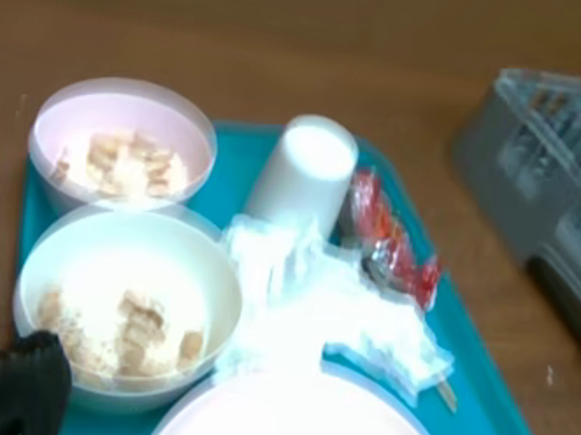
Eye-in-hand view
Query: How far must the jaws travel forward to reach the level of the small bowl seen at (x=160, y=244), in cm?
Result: 22.4 cm
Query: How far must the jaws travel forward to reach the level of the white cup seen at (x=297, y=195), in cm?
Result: 27.4 cm
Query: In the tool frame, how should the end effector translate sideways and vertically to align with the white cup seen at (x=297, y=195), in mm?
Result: 30 mm to the left; 123 mm down
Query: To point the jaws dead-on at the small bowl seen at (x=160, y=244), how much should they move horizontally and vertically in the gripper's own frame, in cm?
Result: 11.2 cm to the left; 13.0 cm down
